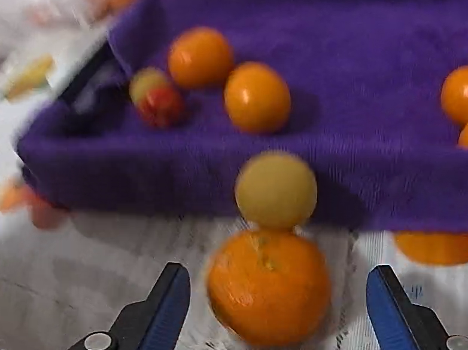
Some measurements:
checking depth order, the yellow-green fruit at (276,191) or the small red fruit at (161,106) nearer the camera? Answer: yellow-green fruit
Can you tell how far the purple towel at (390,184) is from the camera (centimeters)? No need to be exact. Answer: 13
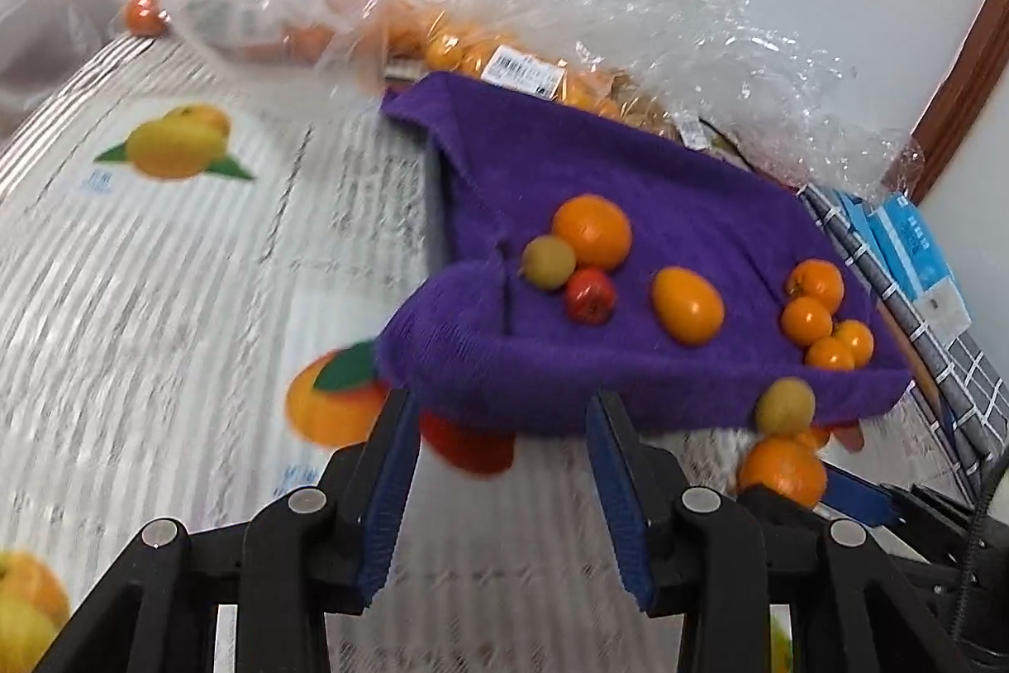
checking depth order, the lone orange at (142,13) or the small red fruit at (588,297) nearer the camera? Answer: small red fruit
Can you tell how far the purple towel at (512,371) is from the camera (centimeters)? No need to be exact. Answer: 16
